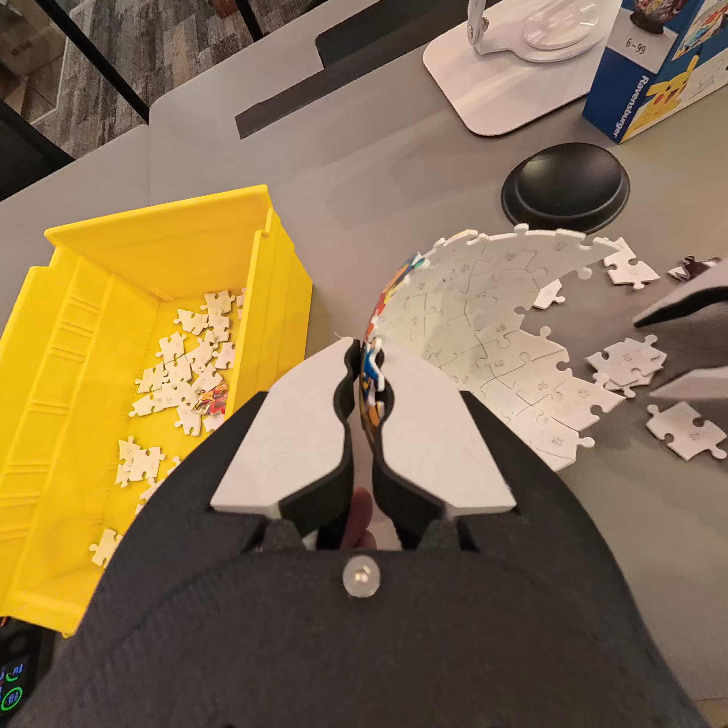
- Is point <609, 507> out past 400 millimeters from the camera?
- no
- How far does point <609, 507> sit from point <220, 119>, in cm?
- 58.6 centimeters
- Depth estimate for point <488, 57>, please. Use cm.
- 31.0 centimeters
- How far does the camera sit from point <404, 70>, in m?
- 0.344 meters
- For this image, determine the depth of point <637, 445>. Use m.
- 0.192 meters
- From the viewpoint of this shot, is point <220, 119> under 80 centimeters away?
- yes
